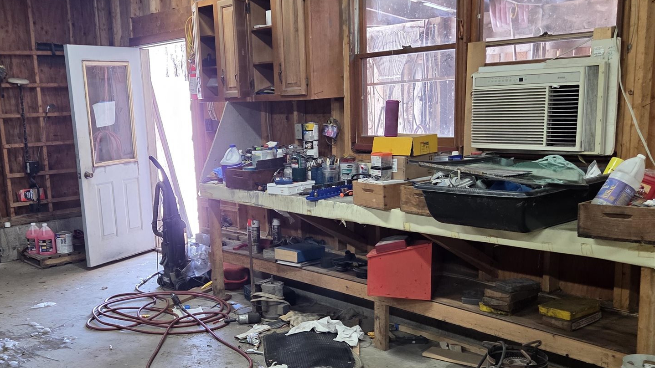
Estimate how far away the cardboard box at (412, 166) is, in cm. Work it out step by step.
Opposite edges: (392, 170), (432, 169)
Physical size ≈ 23.0 cm
Size in pixels = √((432 − 392)² + (170 − 169)²) = 40 px
Focal length ≈ 700 px
Depth = focal length × physical size ÷ size in pixels = 700 × 23.0 ÷ 40 = 402.5 cm
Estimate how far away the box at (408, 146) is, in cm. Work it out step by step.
Opposite edges: (372, 147), (437, 144)
Physical size ≈ 38.6 cm
Size in pixels = √((437 − 372)² + (147 − 144)²) = 65 px
Depth = focal length × physical size ÷ size in pixels = 700 × 38.6 ÷ 65 = 415.7 cm
